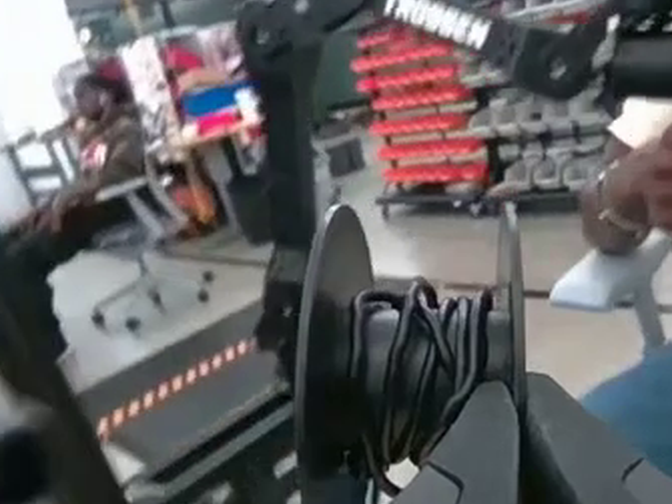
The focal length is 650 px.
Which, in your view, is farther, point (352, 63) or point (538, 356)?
point (352, 63)

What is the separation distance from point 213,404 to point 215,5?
13.191ft

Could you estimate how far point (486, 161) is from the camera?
369.9 cm

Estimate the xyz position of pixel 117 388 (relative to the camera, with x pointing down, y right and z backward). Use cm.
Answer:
(57.0, -88.3, -286.3)

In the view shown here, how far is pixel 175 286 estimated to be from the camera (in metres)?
3.87

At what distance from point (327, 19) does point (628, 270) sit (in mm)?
511

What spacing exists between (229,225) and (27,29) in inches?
77.62

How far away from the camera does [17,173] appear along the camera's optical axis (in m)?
4.94

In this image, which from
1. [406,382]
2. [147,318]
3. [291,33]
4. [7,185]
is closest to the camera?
[406,382]

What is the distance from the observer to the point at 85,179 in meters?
3.50

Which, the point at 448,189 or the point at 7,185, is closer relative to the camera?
the point at 448,189

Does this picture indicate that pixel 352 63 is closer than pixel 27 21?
Yes

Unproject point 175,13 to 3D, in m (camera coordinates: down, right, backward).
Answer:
(-1.827, -1.189, -5.434)

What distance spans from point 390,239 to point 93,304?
5.414 ft

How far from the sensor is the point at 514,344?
0.11 m

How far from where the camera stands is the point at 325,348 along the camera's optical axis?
13.0 cm

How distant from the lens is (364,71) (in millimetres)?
4072

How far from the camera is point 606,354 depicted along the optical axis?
78.12 inches

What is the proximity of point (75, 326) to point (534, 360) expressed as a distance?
263.2 cm

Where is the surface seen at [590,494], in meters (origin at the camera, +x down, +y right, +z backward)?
(0.025, 0.026, -0.061)

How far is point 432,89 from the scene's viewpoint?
377.9 centimetres

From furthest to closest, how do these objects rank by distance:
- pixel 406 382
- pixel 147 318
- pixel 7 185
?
1. pixel 7 185
2. pixel 147 318
3. pixel 406 382

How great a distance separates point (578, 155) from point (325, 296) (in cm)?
346.6
